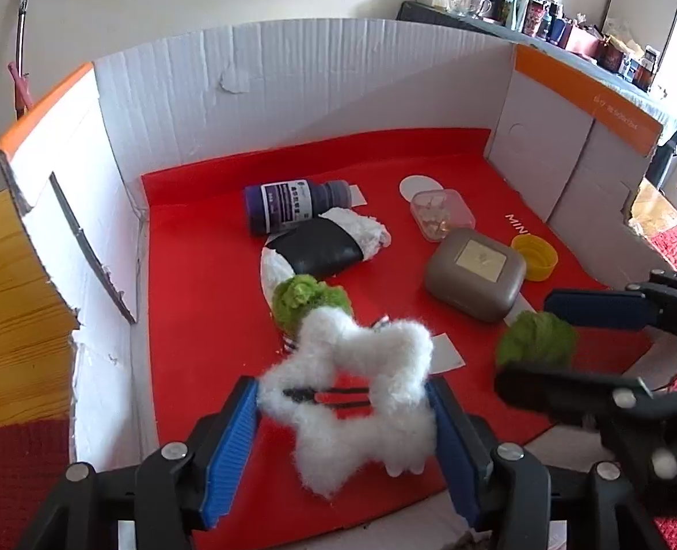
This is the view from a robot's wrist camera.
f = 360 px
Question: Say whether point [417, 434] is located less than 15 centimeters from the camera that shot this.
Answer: yes

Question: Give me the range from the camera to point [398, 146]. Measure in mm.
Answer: That's 239 millimeters.

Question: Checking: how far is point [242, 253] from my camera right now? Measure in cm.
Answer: Estimated at 18.5 centimeters.

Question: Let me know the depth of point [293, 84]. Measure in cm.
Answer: Around 18.6 centimeters.

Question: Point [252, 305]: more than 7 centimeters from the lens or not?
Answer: yes

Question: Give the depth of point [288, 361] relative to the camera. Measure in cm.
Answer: Point [288, 361] sits about 11.9 centimeters away.

